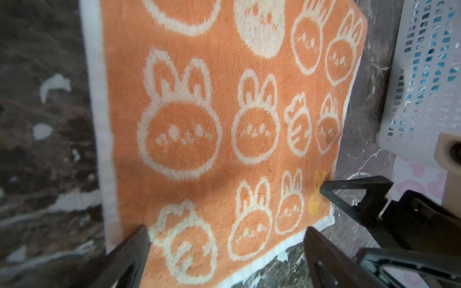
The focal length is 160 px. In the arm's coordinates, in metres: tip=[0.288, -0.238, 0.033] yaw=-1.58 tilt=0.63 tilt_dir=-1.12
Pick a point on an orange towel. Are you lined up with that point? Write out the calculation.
Orange towel: pixel (221, 82)
Going straight down, the gripper lands at: (203, 214)
Error right in the picture: about 0.015 m
Error up in the picture: about 0.084 m
Picture right, in the arm's axes = (cos(yaw), sin(yaw)) = (cos(-1.58), sin(-1.58)) = (-0.009, -1.000)
Picture up, in the arm's axes = (-sin(yaw), cos(yaw)) = (1.000, -0.009)
Move = error right * picture right + error up * picture up = 0.015 * (-0.009, -1.000) + 0.084 * (1.000, -0.009) = (0.084, -0.016) m
New position = tip + move = (0.288, -0.238) + (0.084, -0.016) = (0.372, -0.254) m
Distance to move = sqrt(0.084^2 + (-0.016)^2) = 0.086 m
Lined up (within 0.02 m)? 0.086 >= 0.02, so no
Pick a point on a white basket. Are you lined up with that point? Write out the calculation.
White basket: pixel (404, 135)
Going straight down, the gripper lands at: (203, 214)
Error right in the picture: about 0.375 m
Error up in the picture: about 0.026 m
Picture right, in the arm's axes = (cos(yaw), sin(yaw)) = (cos(-1.58), sin(-1.58)) = (-0.009, -1.000)
Picture up, in the arm's axes = (-sin(yaw), cos(yaw)) = (1.000, -0.009)
Move = error right * picture right + error up * picture up = 0.375 * (-0.009, -1.000) + 0.026 * (1.000, -0.009) = (0.023, -0.375) m
New position = tip + move = (0.288, -0.238) + (0.023, -0.375) = (0.311, -0.613) m
Distance to move = sqrt(0.023^2 + (-0.375)^2) = 0.376 m
Lined up (within 0.02 m)? 0.376 >= 0.02, so no
